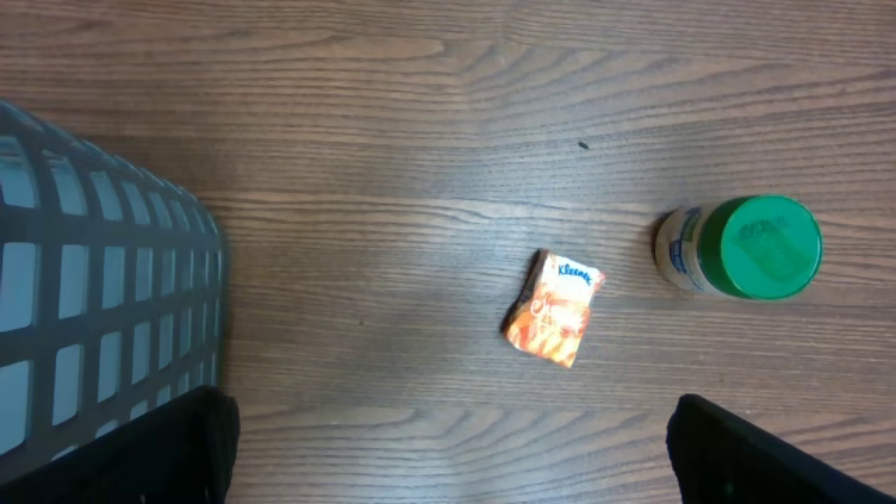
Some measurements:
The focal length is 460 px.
Q: Should you shift left or right to be lined up with the jar at 738,245?
A: For the jar at 738,245, it's right.
Q: Can you tell me the distance from the gripper's fingers to the orange tissue pack at 552,310? A rough figure will do.
A: Approximately 10 in.
Q: If I'm looking through this camera, how far away is the jar at 738,245? A rough figure will do.
A: It's 11 in away.
